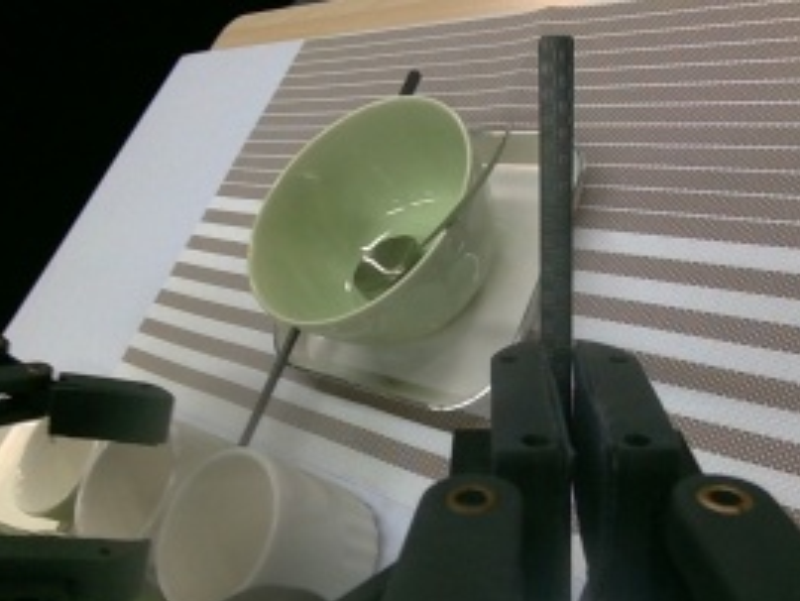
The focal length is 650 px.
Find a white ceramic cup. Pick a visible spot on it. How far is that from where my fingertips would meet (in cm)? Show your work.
Where the fingertips would meet: pixel (552, 393), depth ≈ 11.2 cm
White ceramic cup: pixel (242, 504), depth ≈ 27.0 cm
Forward = object depth - fingertip depth = 27.0 - 11.2 = 15.8 cm
Right of the fingertips ≈ -11.7 cm
Down from the fingertips ≈ 5.6 cm
Total distance = sqrt(forward^2 + right^2 + down^2) = sqrt(15.8^2 + (-11.7)^2 + 5.6^2) = 20.4 cm
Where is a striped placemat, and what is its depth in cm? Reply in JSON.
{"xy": [777, 111], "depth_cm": 29.1}
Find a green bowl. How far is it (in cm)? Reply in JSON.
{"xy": [373, 182], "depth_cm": 33.7}
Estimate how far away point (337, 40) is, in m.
0.487
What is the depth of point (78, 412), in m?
0.241
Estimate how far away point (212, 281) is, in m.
0.427
